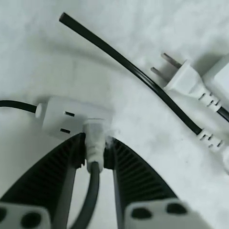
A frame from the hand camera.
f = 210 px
| depth of the white plug located at (94, 130) (cm) | 13.3 |
| depth of the surface at (133, 63) (cm) | 15.9 |
| depth of the table located at (20, 62) (cm) | 16.1 |
| depth of the surface at (196, 78) (cm) | 14.6 |
| depth of the loose plug located at (181, 78) (cm) | 14.6 |
| depth of the white outlet socket located at (68, 118) (cm) | 15.7 |
| the surface at (158, 46) distance from viewpoint (cm) | 15.8 |
| camera proximity the surface at (176, 117) vs the surface at (32, 180) | surface at (32, 180) |
